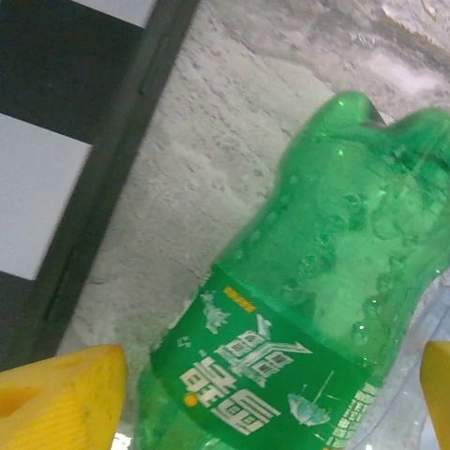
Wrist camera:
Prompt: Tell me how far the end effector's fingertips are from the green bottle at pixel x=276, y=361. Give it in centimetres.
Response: ~0.4 centimetres.

